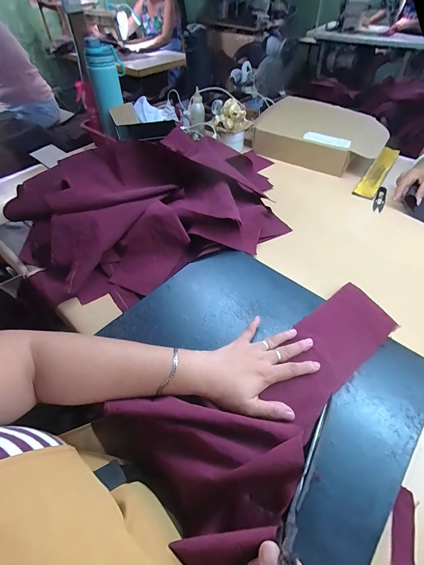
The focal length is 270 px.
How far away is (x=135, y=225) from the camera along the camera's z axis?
1.637ft

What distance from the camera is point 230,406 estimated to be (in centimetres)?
32.8

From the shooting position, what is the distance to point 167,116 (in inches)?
29.87

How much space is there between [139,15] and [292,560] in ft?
6.808

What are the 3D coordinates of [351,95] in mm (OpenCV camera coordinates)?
(942, -1263, 1853)

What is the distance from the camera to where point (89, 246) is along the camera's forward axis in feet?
1.553

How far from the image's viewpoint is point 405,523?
292mm

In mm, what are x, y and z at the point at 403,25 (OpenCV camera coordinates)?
(1233, -1651, 1766)

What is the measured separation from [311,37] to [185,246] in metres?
2.330

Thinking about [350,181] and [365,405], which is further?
[350,181]

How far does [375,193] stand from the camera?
0.646 m

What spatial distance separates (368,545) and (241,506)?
0.127m

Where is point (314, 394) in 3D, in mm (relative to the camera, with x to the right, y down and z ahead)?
(134, 145, 357)

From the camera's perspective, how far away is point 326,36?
6.251 feet

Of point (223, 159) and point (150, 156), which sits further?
point (150, 156)

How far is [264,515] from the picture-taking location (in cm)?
25.9

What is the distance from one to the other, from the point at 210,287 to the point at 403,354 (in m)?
0.297

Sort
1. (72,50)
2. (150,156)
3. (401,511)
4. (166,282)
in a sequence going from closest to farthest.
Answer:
(401,511)
(166,282)
(150,156)
(72,50)

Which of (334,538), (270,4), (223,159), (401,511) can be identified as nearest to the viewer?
(334,538)

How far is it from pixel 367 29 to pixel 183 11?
1.347 m

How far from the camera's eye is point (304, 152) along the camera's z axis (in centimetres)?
71.2

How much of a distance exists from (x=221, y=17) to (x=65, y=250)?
238.0 cm

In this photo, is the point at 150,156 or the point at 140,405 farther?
the point at 150,156
